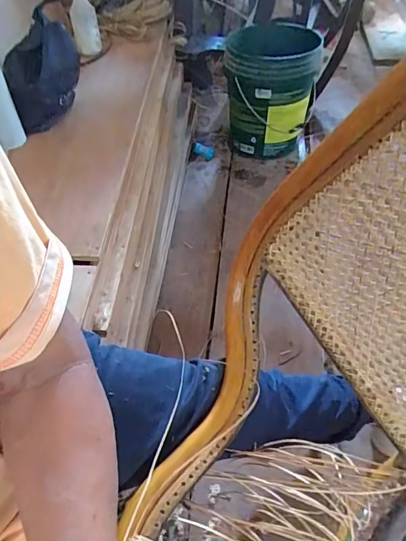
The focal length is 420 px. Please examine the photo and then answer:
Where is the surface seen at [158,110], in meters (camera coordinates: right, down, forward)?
(-0.128, -0.447, 1.206)

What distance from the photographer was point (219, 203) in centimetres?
137.6

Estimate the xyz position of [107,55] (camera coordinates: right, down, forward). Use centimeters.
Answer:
(-29.3, -64.9, 130.6)

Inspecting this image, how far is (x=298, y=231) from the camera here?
0.518m

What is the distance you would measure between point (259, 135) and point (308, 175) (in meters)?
0.987

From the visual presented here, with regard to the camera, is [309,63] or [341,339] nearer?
[341,339]

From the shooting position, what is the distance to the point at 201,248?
1.253 metres

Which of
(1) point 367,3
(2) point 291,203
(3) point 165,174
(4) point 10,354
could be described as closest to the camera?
(4) point 10,354

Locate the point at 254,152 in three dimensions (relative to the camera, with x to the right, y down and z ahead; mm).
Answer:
(172, -397, 1460)

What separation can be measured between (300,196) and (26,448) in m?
0.386

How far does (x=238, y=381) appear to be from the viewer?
0.560 metres

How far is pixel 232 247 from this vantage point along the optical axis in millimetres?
1234

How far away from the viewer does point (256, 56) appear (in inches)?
48.97

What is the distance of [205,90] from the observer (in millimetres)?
1711

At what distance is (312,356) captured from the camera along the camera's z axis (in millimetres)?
949

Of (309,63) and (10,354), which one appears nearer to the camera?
(10,354)

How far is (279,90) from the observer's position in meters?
1.275

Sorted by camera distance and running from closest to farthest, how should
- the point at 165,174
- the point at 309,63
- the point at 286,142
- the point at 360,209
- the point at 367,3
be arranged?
the point at 360,209 → the point at 165,174 → the point at 309,63 → the point at 286,142 → the point at 367,3

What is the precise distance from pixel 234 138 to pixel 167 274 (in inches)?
24.64

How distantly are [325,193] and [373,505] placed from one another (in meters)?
0.404

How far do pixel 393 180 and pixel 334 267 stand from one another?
0.121 meters

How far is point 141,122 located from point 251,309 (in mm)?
788

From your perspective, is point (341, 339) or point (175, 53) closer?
point (341, 339)
